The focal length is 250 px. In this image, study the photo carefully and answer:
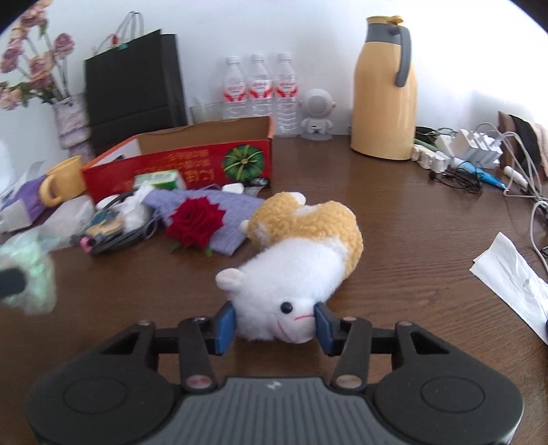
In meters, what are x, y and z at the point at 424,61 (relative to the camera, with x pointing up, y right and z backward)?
(0.540, 0.434, -0.492)

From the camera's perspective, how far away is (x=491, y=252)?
22.0 cm

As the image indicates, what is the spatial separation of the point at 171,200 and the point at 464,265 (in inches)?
13.63

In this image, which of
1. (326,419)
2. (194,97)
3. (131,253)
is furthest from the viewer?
(194,97)

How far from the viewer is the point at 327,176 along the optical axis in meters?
0.393

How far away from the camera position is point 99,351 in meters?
0.062

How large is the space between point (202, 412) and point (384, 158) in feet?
1.751

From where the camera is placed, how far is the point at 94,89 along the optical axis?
0.435 meters

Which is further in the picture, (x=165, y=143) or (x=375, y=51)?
(x=165, y=143)

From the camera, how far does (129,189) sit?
36.0 centimetres

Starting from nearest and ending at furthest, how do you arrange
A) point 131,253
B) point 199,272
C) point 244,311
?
point 244,311 → point 199,272 → point 131,253

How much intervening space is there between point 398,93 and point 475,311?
41.2 cm

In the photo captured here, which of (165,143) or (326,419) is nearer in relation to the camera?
(326,419)

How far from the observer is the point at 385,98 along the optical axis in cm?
39.6

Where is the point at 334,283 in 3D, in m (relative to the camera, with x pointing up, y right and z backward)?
(-0.023, 0.037, -0.155)

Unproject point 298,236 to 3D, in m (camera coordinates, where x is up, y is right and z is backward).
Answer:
(0.007, 0.016, -0.174)

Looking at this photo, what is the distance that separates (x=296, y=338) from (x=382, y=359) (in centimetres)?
7.5

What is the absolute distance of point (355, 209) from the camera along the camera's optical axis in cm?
30.9

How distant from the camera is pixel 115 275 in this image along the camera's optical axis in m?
0.227

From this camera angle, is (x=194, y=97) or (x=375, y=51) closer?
(x=375, y=51)

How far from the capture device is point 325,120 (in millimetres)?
584

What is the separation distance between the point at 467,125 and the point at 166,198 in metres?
0.904

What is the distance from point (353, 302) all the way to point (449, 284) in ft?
0.336
